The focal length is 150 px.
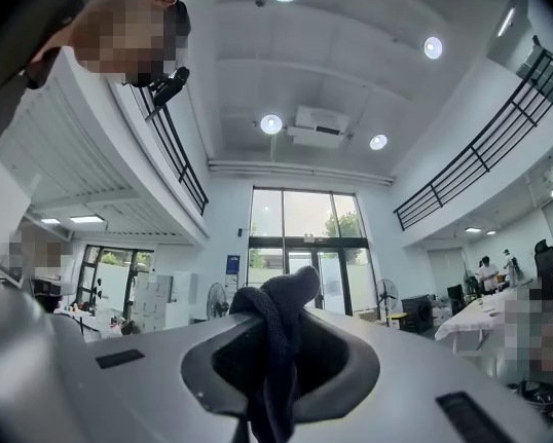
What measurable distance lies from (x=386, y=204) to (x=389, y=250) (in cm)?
174.5

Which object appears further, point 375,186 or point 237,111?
point 375,186

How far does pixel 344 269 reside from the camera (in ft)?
12.381

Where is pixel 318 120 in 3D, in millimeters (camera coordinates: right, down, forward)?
(1034, -2604, 3550)

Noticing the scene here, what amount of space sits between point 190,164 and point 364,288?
514.1 centimetres

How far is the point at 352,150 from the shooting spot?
15.813 ft

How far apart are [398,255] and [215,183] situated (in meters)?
5.869

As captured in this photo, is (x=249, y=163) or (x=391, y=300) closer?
(x=391, y=300)

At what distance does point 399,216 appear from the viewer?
4271mm

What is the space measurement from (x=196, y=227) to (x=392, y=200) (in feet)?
19.783

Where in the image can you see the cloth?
[275,374]

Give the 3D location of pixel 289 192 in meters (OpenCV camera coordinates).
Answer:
(0.401, -0.914, 4.861)

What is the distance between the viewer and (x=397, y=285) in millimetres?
3336

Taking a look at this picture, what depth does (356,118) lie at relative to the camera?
3902mm

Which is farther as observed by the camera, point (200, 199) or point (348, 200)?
point (348, 200)

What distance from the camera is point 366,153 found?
4.851 metres

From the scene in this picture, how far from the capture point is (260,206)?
14.736ft

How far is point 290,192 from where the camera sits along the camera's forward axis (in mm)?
4863
